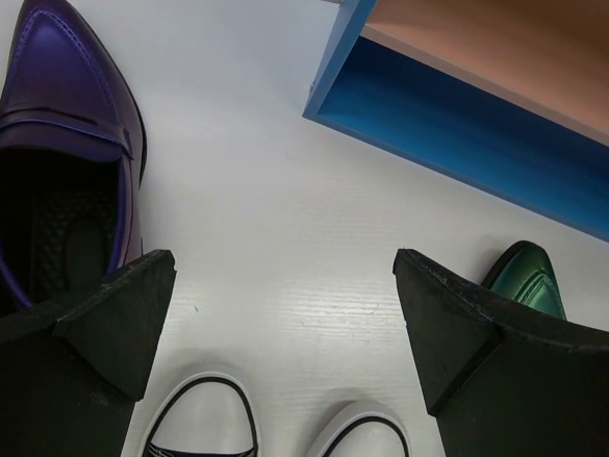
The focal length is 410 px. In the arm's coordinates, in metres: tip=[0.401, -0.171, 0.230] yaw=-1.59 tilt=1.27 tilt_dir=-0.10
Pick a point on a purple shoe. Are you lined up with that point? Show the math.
Purple shoe: at (66, 147)
Going straight down, the gripper lands at: (229, 321)
Offset right in the picture ≈ -0.121 m
Offset up in the picture ≈ 0.098 m
Picture right, in the arm's axes = (cos(yaw), sin(yaw)) = (cos(-1.59), sin(-1.59)) = (-0.019, -1.000)
Picture up, in the arm's axes = (-sin(yaw), cos(yaw)) = (1.000, -0.019)
Move = offset right * picture right + offset up * picture up = -0.121 * (-0.019, -1.000) + 0.098 * (1.000, -0.019) = (0.100, 0.119) m
Target = tip + move = (0.401, -0.171) + (0.100, 0.119) = (0.501, -0.052) m
Distance to move = sqrt(0.100^2 + 0.119^2) = 0.155 m
Lined up (within 0.02 m)? 0.155 >= 0.02, so no
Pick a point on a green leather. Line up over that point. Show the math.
Green leather: at (522, 275)
Going straight down, the gripper lands at: (229, 321)
Offset right in the picture ≈ 0.261 m
Offset up in the picture ≈ 0.042 m
Picture right, in the arm's axes = (cos(yaw), sin(yaw)) = (cos(-1.59), sin(-1.59)) = (-0.019, -1.000)
Picture up, in the arm's axes = (-sin(yaw), cos(yaw)) = (1.000, -0.019)
Move = offset right * picture right + offset up * picture up = 0.261 * (-0.019, -1.000) + 0.042 * (1.000, -0.019) = (0.037, -0.262) m
Target = tip + move = (0.401, -0.171) + (0.037, -0.262) = (0.438, -0.433) m
Distance to move = sqrt(0.037^2 + (-0.262)^2) = 0.265 m
Already lined up (within 0.02 m)? 0.265 >= 0.02, so no
